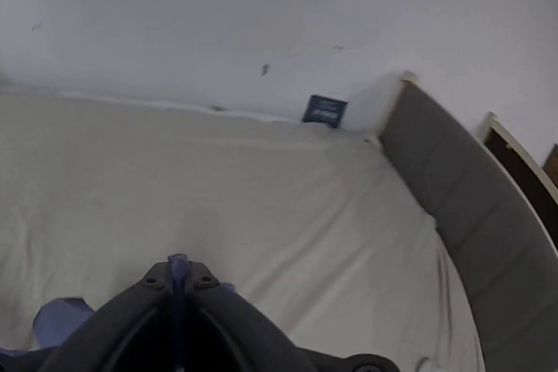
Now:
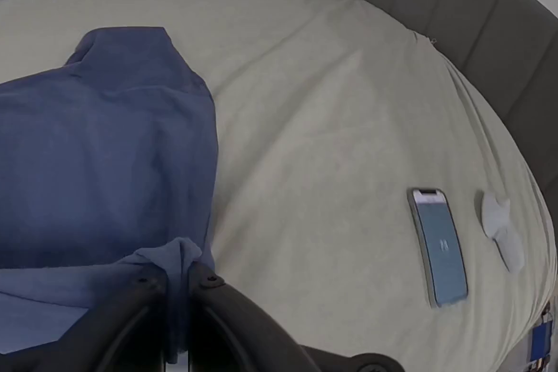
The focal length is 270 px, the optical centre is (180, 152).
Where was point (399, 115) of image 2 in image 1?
[383, 305]
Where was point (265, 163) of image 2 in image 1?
hidden
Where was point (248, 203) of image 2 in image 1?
hidden
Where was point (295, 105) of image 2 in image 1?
[312, 301]
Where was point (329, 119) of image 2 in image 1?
[331, 312]
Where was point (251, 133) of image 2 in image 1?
[280, 321]
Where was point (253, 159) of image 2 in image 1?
hidden
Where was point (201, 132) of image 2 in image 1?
hidden
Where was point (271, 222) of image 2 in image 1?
out of view
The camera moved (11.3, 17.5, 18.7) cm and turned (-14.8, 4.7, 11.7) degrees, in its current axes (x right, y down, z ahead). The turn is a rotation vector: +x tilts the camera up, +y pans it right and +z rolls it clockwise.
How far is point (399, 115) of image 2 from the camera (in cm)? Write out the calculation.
Same point in image 1: (383, 305)
Lens distortion: too large to triangulate
Depth ~ 32.3 cm
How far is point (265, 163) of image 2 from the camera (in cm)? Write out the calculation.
Same point in image 1: hidden, so can't triangulate
Depth ~ 27.6 cm
